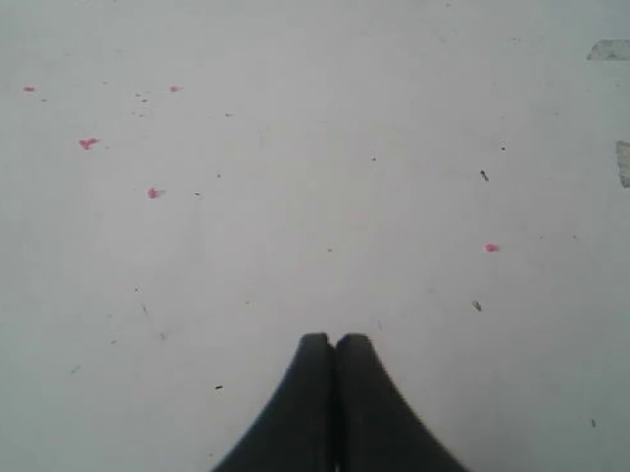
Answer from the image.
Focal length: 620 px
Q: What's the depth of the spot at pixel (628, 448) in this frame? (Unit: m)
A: about 0.229 metres
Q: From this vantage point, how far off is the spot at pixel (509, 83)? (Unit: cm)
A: about 34.7 centimetres
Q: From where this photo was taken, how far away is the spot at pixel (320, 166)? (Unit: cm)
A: about 32.6 centimetres
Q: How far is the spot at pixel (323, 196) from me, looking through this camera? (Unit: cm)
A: about 31.2 centimetres
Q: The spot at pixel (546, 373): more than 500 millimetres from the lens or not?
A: nope
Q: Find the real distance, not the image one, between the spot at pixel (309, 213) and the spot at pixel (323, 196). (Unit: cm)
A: about 1.2 centimetres
